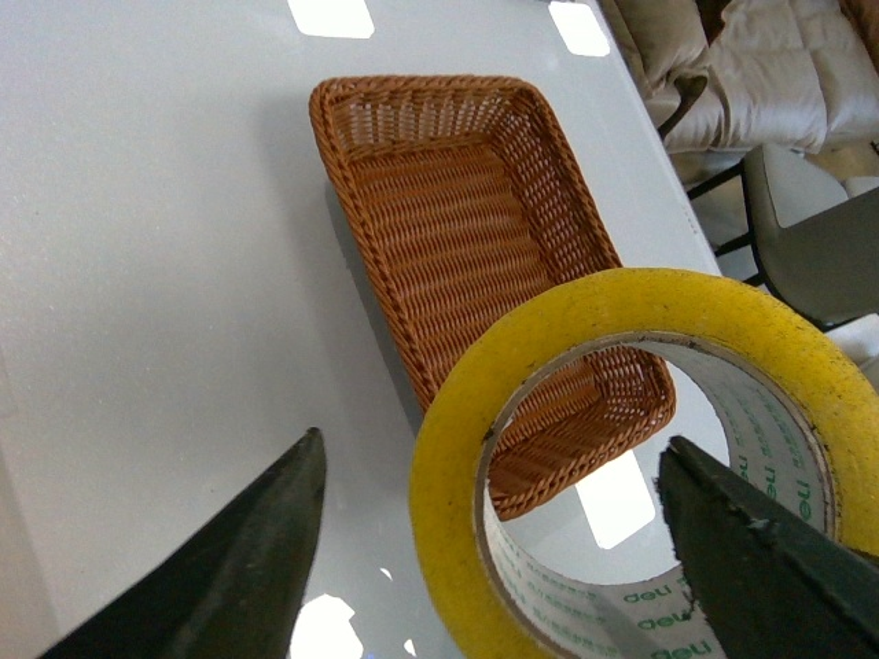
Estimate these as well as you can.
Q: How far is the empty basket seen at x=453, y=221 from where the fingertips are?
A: 39.4 centimetres
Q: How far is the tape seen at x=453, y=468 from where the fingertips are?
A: 1.6 centimetres
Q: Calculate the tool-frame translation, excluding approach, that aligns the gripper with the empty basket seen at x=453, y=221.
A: right by 0.5 centimetres, then down by 8.3 centimetres
